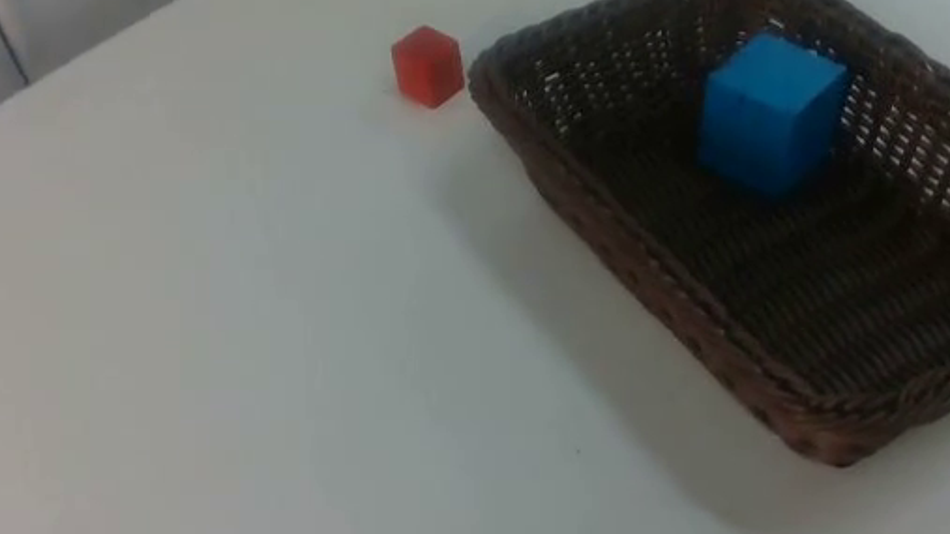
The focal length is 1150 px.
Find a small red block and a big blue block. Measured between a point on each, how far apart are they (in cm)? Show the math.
Small red block: pixel (426, 59), depth: about 63.9 cm
Big blue block: pixel (776, 98), depth: about 53.8 cm
Gap in the image plane: about 18.3 cm
Depth gap = 63.9 - 53.8 = 10.1 cm
Straight-line distance = sqrt(gap in the image plane^2 + depth gap^2) = sqrt(18.3^2 + 10.1^2) = 20.9 cm
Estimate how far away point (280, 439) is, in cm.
50.8
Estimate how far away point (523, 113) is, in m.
0.532
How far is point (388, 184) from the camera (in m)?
0.616
